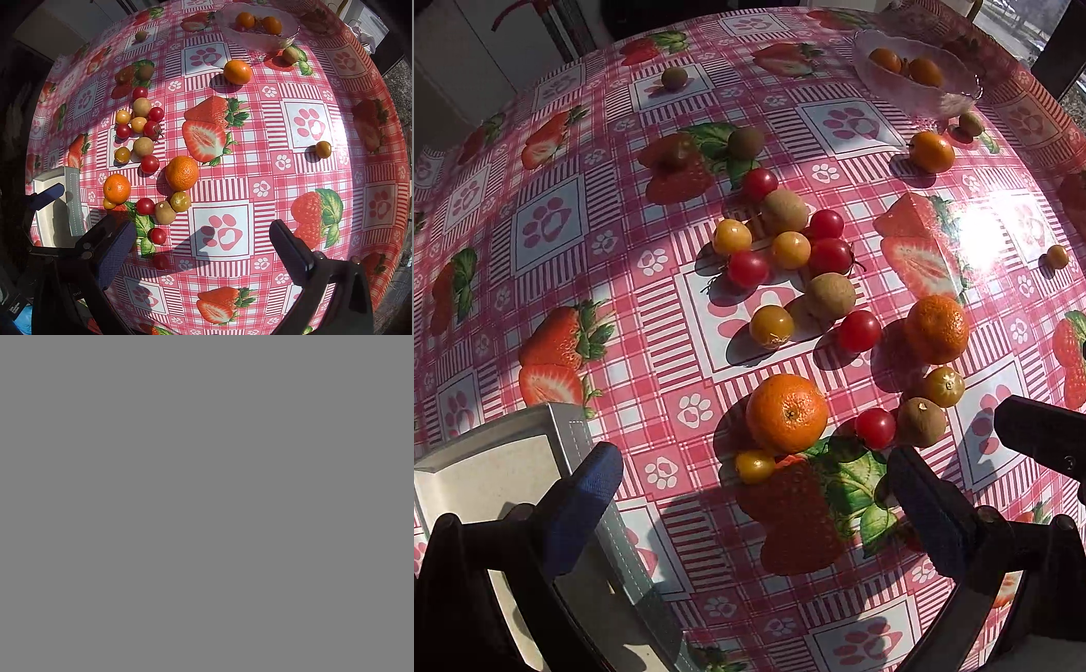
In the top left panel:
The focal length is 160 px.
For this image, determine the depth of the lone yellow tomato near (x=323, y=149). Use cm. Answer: ~14.5cm
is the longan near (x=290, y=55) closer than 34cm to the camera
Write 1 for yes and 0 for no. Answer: 1
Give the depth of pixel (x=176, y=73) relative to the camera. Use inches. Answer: ~7.9in
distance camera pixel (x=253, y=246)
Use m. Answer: ~0.171m
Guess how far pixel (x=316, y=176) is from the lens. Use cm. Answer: ~16.0cm
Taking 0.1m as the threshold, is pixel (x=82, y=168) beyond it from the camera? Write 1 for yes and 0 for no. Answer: 1
